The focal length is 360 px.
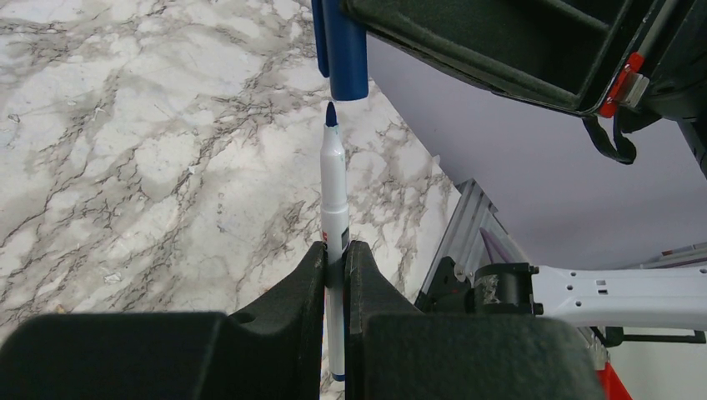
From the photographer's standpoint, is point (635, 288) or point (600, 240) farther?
point (600, 240)

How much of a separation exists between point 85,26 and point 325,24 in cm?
36.7

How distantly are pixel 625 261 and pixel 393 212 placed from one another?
48.1 cm

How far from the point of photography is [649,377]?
185.9 cm

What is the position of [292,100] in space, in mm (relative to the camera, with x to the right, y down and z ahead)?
(-86, -139, 481)

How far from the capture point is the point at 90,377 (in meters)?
0.031

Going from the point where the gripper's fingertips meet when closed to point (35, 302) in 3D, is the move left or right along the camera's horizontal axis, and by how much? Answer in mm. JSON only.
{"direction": "left", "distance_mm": 216}

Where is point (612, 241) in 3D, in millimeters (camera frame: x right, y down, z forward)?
(471, 68, 661)

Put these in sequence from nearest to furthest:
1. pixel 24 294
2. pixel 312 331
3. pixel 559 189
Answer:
pixel 312 331, pixel 24 294, pixel 559 189

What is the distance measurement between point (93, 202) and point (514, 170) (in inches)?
24.85

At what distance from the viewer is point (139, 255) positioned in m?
0.301

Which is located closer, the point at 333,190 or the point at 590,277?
the point at 333,190

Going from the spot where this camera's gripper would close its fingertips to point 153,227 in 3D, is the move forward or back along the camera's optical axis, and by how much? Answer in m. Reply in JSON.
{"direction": "forward", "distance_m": 0.166}

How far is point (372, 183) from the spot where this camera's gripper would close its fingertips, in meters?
0.383

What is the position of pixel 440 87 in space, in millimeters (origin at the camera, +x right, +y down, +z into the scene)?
(146, -205, 633)

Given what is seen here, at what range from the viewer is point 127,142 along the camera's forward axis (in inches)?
12.82

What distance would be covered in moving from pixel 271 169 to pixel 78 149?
180mm

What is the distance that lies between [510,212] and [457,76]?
65.6 cm

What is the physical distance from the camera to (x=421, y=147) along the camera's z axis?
651mm

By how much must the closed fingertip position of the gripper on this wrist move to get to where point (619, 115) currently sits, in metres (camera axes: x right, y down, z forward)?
(0.155, -0.069, 0.052)

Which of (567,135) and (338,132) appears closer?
(338,132)

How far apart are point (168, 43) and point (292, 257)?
0.268 metres

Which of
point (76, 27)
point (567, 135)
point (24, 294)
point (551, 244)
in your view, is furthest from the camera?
point (551, 244)

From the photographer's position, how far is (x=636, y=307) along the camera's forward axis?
0.351m

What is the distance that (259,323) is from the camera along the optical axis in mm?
69

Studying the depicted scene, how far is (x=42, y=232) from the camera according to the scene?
0.265 metres

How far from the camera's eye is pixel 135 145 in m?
0.329
